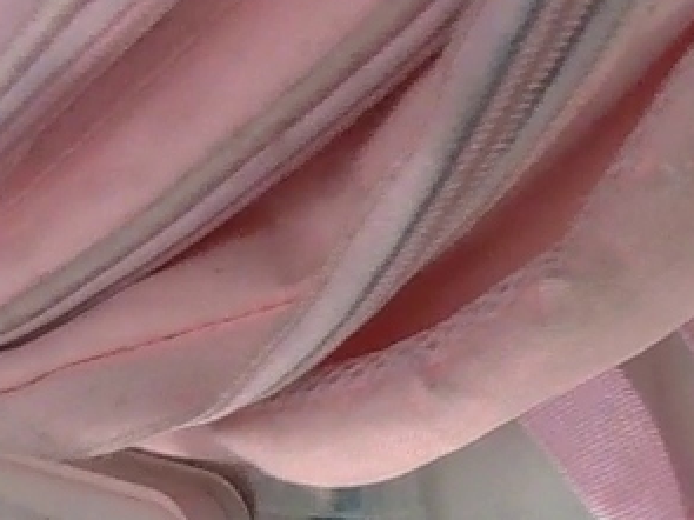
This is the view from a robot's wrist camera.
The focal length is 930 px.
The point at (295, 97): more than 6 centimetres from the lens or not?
Yes.
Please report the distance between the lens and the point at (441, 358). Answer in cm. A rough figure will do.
Approximately 14 centimetres.
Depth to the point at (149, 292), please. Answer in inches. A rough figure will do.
Approximately 7 inches.
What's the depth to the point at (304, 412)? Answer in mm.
Approximately 156 millimetres.
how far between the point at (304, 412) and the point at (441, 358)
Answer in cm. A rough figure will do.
Approximately 3 centimetres.
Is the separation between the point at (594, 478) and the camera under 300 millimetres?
Yes.
